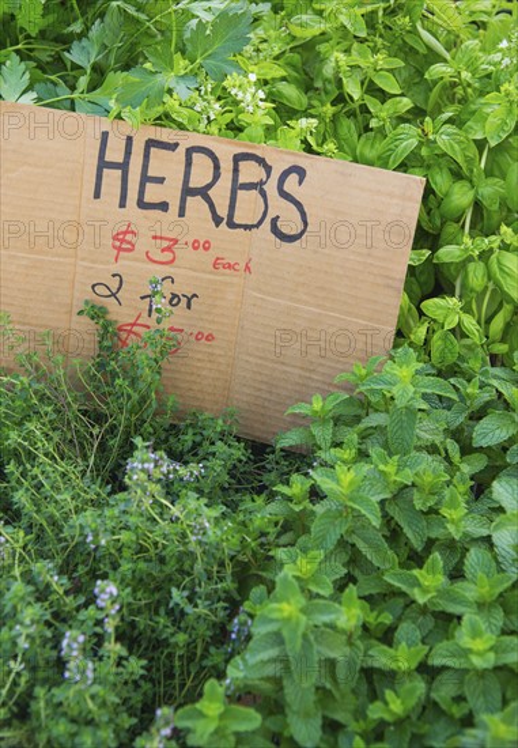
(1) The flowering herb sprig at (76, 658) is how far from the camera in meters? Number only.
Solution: 0.915
